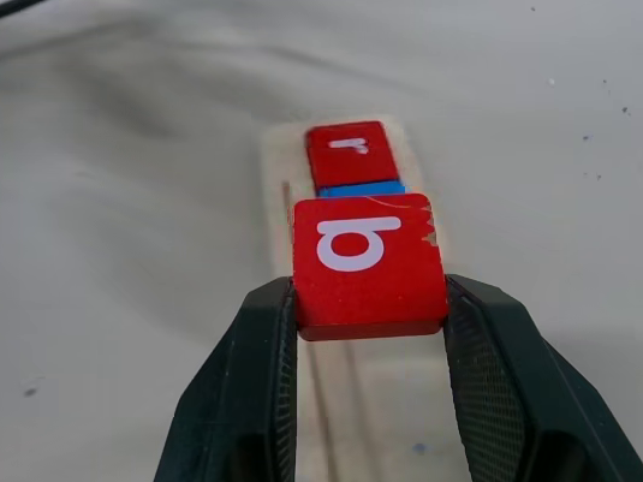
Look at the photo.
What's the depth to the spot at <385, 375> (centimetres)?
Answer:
14.2 cm
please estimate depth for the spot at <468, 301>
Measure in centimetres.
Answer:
8.3 cm
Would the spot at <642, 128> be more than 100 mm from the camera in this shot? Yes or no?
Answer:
yes
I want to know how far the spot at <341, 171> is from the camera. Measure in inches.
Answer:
7.1 in
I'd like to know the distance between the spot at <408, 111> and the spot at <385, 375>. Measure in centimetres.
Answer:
12.3 cm
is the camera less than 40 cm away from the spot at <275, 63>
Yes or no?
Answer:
yes
